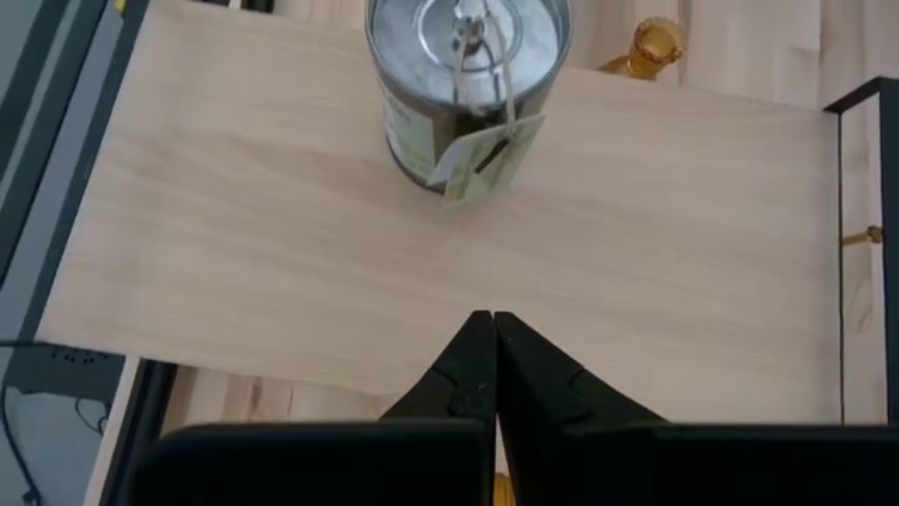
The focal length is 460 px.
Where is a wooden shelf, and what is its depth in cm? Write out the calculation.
Position in the image: (280, 239)
Edge pixels: (94, 167), (835, 292)
Apparent span = sqrt((835 - 94)^2 + (292 - 167)^2) = 751 px
True span ≈ 39.7 cm
Distance = focal length * true span / apparent span = 460 * 39.7 / 751 = 24.3 cm
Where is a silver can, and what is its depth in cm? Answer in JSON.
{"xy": [469, 89], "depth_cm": 15.8}
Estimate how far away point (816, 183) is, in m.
0.253
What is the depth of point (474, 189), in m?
0.190
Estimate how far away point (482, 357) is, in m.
0.079
